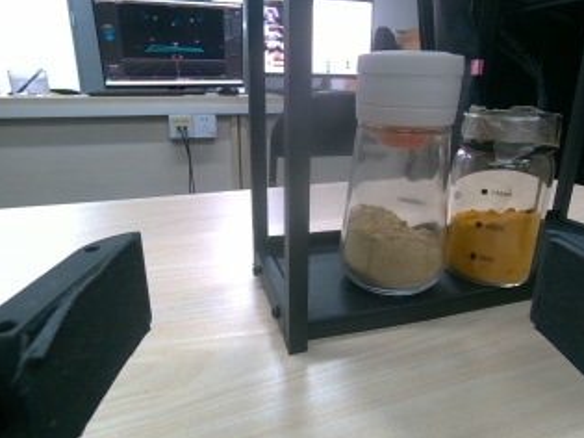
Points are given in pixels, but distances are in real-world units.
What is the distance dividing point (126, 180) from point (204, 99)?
434 millimetres

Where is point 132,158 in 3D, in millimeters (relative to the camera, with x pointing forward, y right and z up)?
(1538, -602, 227)

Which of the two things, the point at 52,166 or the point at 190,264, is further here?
the point at 52,166

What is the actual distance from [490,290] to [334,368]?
147 millimetres

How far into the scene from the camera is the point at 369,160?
0.932ft

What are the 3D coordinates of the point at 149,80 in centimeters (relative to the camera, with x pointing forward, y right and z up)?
(178.6, -62.7, 60.7)

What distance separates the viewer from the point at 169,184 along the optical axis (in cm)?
161.1

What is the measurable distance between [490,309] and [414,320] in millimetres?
67

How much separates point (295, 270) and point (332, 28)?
189.6cm

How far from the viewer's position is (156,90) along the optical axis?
178.6cm

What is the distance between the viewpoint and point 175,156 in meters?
1.591

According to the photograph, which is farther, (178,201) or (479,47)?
(479,47)

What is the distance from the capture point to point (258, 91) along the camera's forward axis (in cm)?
31.5

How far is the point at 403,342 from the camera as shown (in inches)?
10.57

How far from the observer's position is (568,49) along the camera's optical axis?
139.3cm

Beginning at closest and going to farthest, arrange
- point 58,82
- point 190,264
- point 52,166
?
point 190,264 < point 52,166 < point 58,82

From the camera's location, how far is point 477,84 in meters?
1.513

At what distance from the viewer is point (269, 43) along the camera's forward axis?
184.6 cm

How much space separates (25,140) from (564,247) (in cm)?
166.2

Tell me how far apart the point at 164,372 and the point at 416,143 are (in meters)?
0.216

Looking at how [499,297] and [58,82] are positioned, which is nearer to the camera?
[499,297]

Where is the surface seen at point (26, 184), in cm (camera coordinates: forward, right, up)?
(143.9, -93.7, 12.1)

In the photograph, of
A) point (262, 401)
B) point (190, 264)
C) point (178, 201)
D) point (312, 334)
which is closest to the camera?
point (262, 401)
